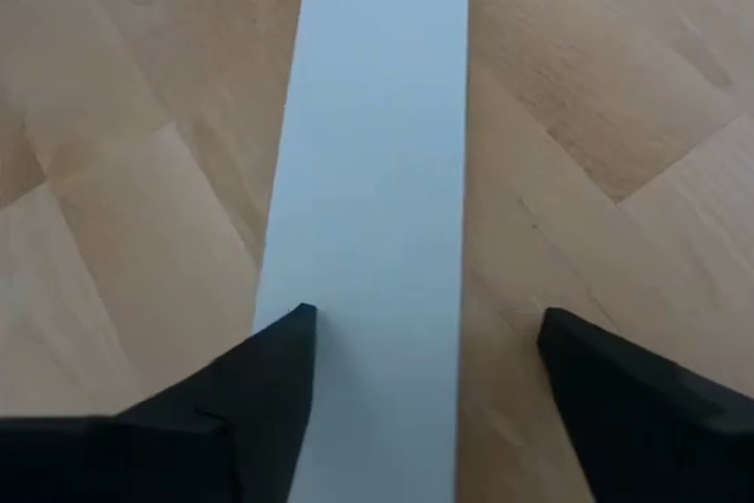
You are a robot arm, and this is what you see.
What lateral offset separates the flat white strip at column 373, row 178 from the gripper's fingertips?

left by 12 millimetres

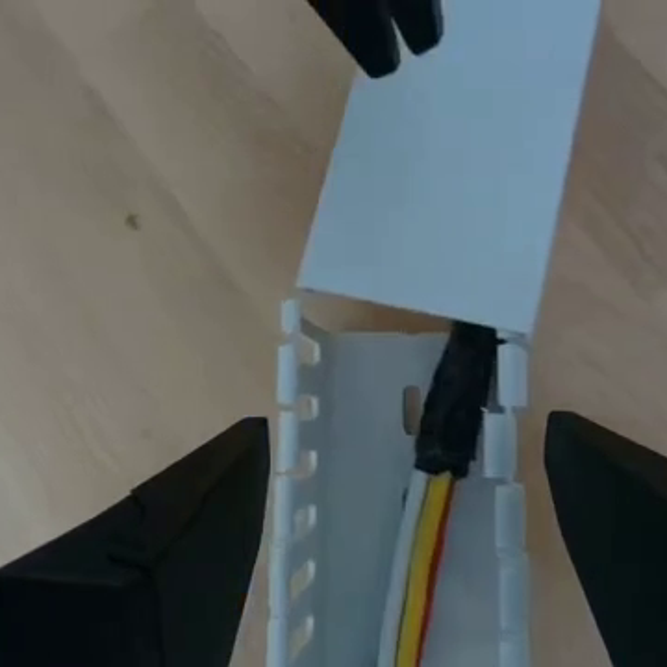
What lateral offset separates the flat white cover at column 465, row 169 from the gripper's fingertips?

right by 14 millimetres

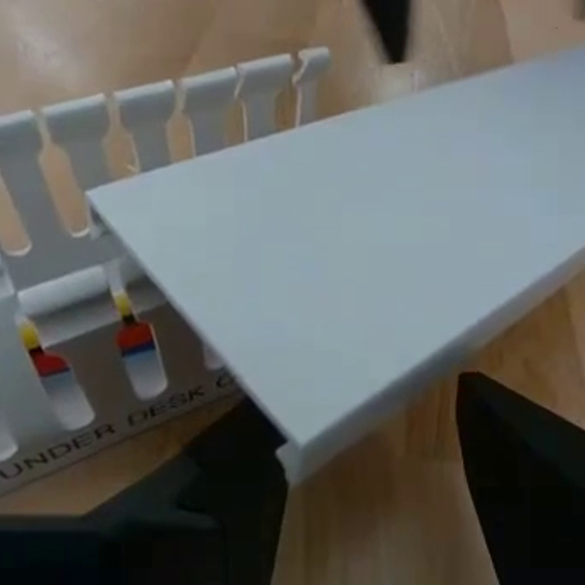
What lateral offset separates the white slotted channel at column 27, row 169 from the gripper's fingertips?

left by 74 millimetres

